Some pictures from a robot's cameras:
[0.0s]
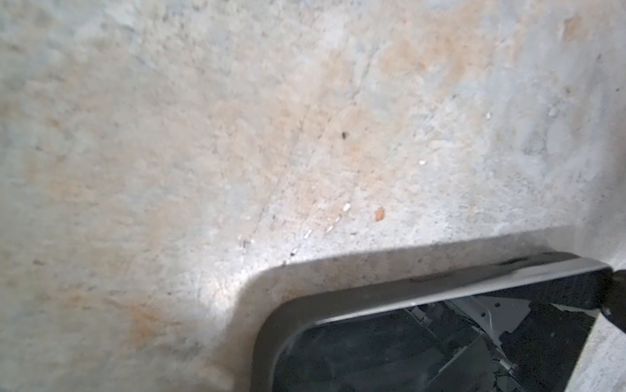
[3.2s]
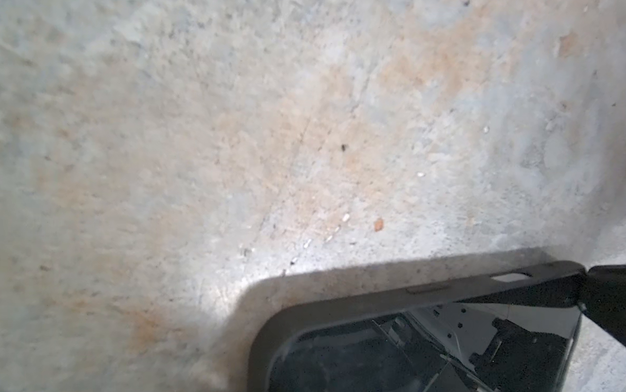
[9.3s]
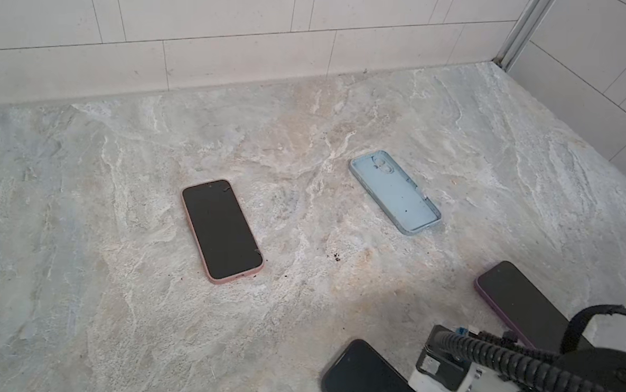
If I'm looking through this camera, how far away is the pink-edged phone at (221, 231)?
approx. 445 millimeters
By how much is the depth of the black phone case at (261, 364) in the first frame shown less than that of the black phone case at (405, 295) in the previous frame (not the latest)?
28 millimeters
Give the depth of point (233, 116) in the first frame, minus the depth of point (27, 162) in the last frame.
-385 millimeters
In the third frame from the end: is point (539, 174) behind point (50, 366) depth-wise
yep
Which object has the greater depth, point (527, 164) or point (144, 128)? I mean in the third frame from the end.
point (527, 164)
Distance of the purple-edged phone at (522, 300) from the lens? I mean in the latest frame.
approx. 485 millimeters
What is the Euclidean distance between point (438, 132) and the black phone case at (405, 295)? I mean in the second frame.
approx. 46 millimeters
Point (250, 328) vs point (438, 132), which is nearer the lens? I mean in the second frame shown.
point (250, 328)
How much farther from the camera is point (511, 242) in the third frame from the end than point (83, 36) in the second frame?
81 millimeters
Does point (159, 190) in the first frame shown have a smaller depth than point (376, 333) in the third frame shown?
yep
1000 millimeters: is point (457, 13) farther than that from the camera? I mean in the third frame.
nope
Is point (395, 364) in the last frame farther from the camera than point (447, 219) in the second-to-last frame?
yep
